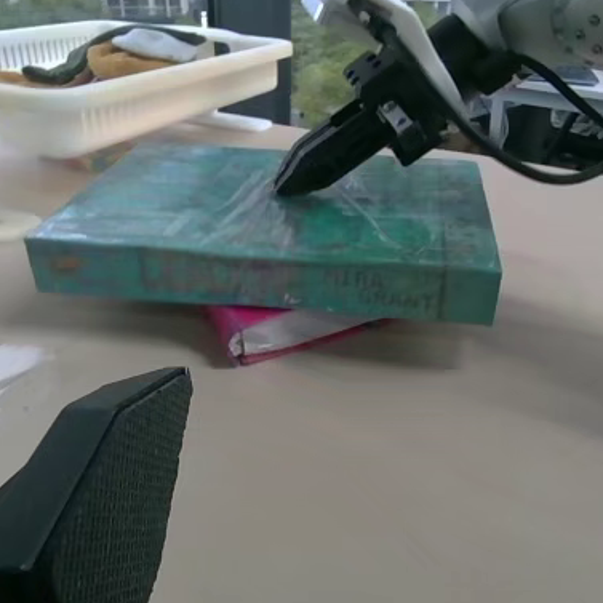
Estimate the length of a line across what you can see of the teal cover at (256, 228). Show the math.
Real size ≈ 22.9 cm
Edges: (53, 217), (495, 243)
Size in the image = √((495 − 53)² + (243 − 217)²) = 443 px
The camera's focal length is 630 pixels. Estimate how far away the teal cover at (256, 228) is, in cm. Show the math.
Depth = focal length × real size / size in the image = 630 × 22.9 / 443 = 32.6 cm
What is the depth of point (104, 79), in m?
0.548
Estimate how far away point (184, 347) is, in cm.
31.7
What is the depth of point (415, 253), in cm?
30.6
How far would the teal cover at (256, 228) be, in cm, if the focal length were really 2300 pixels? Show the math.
Depth = focal length × real size / size in the image = 2300 × 22.9 / 443 = 118.9 cm
